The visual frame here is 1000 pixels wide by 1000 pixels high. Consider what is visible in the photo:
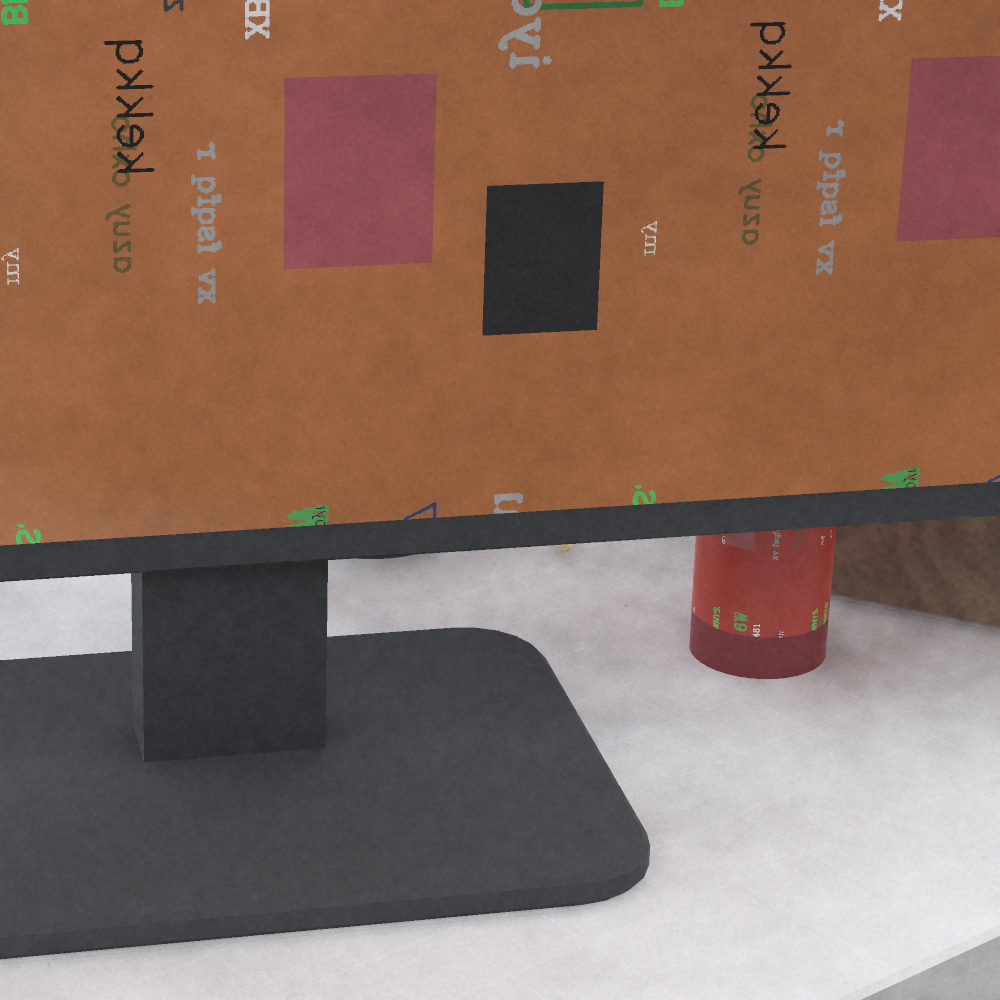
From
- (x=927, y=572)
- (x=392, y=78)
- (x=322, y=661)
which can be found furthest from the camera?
(x=927, y=572)

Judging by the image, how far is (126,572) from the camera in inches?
36.01

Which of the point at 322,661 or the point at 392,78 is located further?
the point at 322,661

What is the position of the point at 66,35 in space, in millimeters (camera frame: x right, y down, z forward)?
(-116, -124, 850)

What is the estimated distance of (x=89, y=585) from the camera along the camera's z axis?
3.576 ft

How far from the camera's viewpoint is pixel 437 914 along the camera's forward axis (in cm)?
88.8

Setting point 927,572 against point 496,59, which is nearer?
point 496,59

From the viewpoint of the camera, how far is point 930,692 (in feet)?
3.39

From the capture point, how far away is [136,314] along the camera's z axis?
884 mm

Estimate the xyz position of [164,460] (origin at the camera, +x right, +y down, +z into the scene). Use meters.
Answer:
(-0.095, -0.011, 0.903)

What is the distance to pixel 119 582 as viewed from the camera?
1093mm

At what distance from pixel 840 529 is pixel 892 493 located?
0.13 metres

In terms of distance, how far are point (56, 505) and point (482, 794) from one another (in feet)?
0.50

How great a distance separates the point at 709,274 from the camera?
0.92 metres

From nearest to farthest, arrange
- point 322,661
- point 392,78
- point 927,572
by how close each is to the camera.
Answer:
point 392,78 → point 322,661 → point 927,572

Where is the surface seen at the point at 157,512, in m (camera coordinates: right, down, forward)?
(-0.098, 0.004, 0.909)

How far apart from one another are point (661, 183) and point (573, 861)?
0.637 feet

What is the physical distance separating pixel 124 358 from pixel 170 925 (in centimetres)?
15.8

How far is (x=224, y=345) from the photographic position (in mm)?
894

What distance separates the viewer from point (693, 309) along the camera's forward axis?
3.031ft

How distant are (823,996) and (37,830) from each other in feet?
0.75

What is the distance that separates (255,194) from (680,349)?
0.14 m
